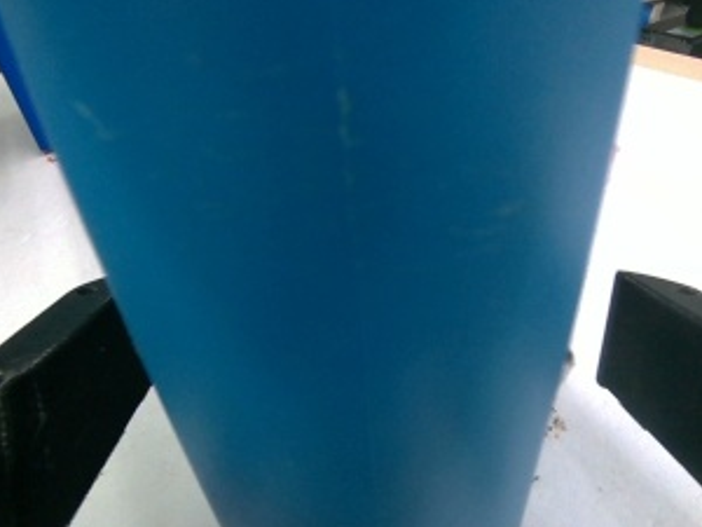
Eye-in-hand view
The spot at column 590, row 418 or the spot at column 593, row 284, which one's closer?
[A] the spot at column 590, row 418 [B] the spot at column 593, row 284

A

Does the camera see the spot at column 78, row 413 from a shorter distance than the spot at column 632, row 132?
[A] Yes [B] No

A

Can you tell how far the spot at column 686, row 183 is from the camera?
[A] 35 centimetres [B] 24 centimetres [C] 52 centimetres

B

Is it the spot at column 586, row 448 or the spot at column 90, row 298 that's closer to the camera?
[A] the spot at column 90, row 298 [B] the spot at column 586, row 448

A

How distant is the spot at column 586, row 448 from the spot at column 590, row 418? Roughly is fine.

1 centimetre

